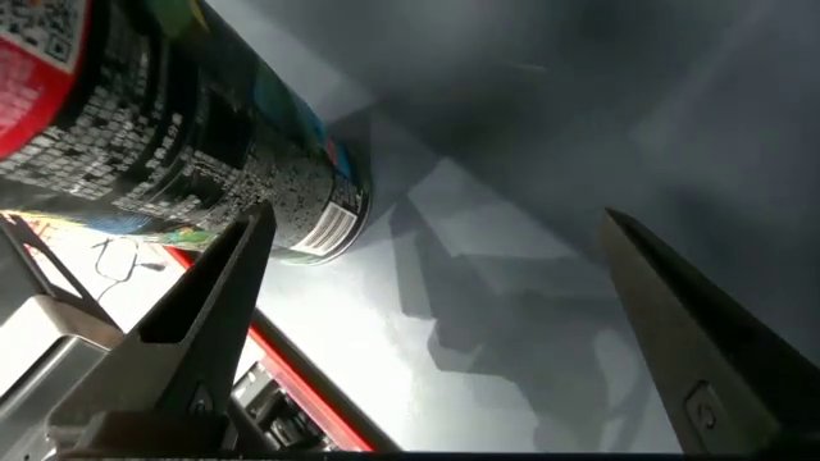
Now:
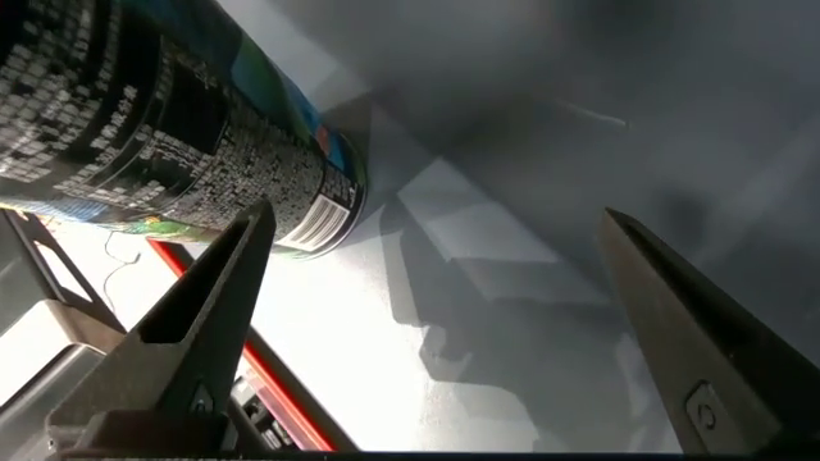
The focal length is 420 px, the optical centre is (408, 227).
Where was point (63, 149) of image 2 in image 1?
moved
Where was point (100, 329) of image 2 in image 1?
[92, 323]
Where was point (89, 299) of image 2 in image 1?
[78, 294]
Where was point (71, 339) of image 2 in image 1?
[62, 332]
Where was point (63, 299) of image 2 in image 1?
[53, 294]
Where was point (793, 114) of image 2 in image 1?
[689, 42]
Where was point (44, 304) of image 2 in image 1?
[34, 299]
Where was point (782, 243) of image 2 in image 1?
[687, 156]
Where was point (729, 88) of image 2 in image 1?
[633, 25]
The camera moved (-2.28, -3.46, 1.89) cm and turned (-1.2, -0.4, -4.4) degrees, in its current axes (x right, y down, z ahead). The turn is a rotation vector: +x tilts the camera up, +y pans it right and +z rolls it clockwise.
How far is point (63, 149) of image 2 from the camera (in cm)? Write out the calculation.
Match in image 1: it moved, so can't triangulate
Depth by eye: about 7.5 cm
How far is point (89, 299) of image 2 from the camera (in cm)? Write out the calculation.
Match in image 1: (78, 294)
Lens distortion: small
With the camera's turn undone = (78, 294) rotated by (1.2, 0.4, 4.4) degrees = (80, 260)
Shift in y = 260 - 299 = -39 px
Pixels from centre = 260 - 227 = 33 px
Depth = (focal length * move down - pixels from centre * move ahead) / shift = (420 * (-3.46) - 33 * 1.89) / (-39) = (-1453.2 - 62.37) / (-39) = -1515.57 / (-39) = 38.9 cm
